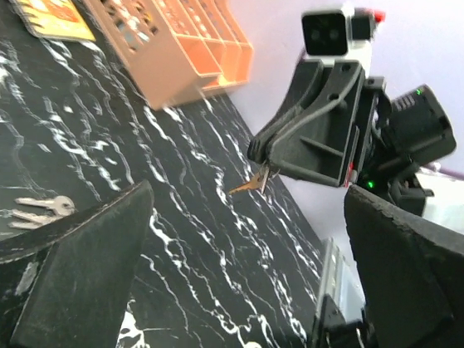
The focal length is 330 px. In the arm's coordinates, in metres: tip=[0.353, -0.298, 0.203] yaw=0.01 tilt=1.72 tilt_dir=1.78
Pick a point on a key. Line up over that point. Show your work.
Key: pixel (62, 206)
Where the gripper would land: (20, 316)
Gap right in the image ~ -0.018 m, ignoring height (the point only appears right of the landing spot because of the viewpoint)
Gap up in the image ~ 0.086 m
Image right, in the arm's axes = (cos(yaw), sin(yaw)) = (cos(0.01), sin(0.01)) = (1.000, 0.010)
Image up, in the arm's axes = (-sin(yaw), cos(yaw)) = (-0.010, 1.000)
Move = gap right * image right + gap up * image up = -0.018 * (1.000, 0.010) + 0.086 * (-0.010, 1.000) = (-0.019, 0.086) m
Target = tip + move = (0.353, -0.298) + (-0.019, 0.086) = (0.334, -0.212) m
Distance to move = sqrt((-0.019)**2 + 0.086**2) = 0.088 m
Lined up to begin with (within 0.02 m)? 0.088 >= 0.02, so no
